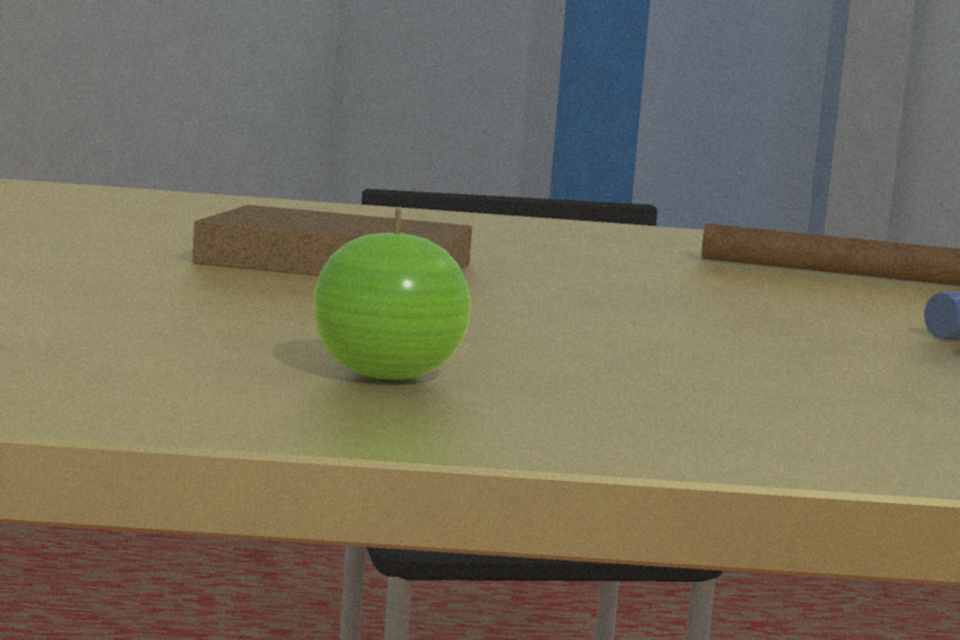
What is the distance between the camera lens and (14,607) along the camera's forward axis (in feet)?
9.62

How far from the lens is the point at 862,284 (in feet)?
3.52

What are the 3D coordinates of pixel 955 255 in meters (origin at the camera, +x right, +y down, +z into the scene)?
(0.315, -0.043, 1.084)

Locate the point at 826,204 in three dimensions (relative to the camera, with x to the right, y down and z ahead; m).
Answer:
(0.808, -0.269, 3.820)

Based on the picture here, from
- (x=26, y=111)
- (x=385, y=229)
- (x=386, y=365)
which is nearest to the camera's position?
(x=386, y=365)

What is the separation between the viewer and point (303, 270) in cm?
93.1

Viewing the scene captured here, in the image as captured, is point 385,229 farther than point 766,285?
No

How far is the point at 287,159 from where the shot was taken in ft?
15.17

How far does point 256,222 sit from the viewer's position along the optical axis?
0.95 metres

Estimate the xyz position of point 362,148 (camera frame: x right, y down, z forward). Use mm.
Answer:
(-338, -493, 4713)

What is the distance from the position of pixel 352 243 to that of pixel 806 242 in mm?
521

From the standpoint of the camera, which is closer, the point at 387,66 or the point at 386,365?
the point at 386,365

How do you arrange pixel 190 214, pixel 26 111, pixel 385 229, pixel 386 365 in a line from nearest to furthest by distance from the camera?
pixel 386 365
pixel 385 229
pixel 190 214
pixel 26 111

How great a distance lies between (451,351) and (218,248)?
31.1 centimetres

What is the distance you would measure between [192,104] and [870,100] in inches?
67.84

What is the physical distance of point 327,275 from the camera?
65.5cm

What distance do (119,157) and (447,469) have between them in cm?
367.8

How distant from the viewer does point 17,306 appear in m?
0.77

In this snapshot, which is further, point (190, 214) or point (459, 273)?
point (190, 214)

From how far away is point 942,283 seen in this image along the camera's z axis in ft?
3.59

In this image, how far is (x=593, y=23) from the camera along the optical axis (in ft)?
11.74

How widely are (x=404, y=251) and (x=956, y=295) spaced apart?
35.7cm

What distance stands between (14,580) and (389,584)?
1.37 m
